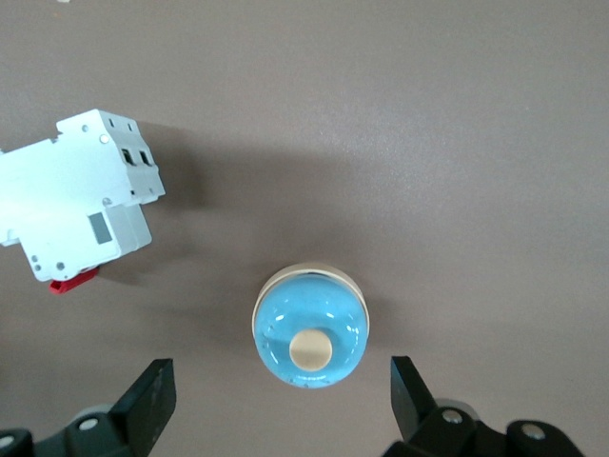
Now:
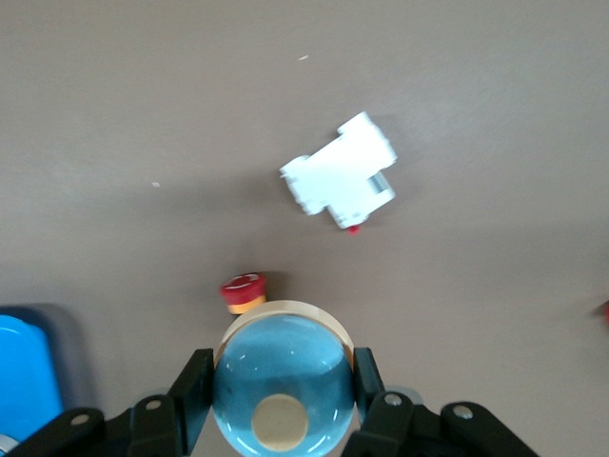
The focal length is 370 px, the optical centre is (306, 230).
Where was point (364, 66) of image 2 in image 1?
[154, 45]
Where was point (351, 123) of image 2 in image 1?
[78, 121]
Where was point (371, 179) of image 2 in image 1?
[92, 219]
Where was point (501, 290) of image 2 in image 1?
[282, 417]
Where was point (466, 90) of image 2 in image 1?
[292, 128]
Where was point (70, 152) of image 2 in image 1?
out of view
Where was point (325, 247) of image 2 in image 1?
[47, 293]
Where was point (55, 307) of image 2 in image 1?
out of view
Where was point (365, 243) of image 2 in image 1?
[106, 303]
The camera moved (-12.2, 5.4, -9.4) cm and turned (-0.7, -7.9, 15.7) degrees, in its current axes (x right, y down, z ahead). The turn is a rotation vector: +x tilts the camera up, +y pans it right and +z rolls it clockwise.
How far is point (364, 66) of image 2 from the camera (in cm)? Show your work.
Match in image 1: (154, 45)
Lens distortion: small
Without the rotation = (154, 45) rotated by (0.7, 7.9, -15.7) degrees = (168, 89)
Disparity in x = 168 - 364 = -196 px
Pixels from centre = 168 - 306 = -138 px
Depth = (focal length × move right - pixels from centre × move ahead) / disparity = (370 × (-12.2) - (-138) × (-9.4)) / (-196) = (-4514 - 1297.2) / (-196) = -5811.2 / (-196) = 29.6 cm
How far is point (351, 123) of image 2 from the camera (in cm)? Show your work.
Match in image 1: (78, 121)
Lens distortion: small
Without the rotation = (78, 121) rotated by (0.7, 7.9, -15.7) degrees = (123, 179)
Disparity in x = 123 - 351 = -228 px
Pixels from centre = 123 - 306 = -183 px
Depth = (focal length × move right - pixels from centre × move ahead) / disparity = (370 × (-12.2) - (-183) × (-9.4)) / (-228) = (-4514 - 1720.2) / (-228) = -6234.2 / (-228) = 27.3 cm
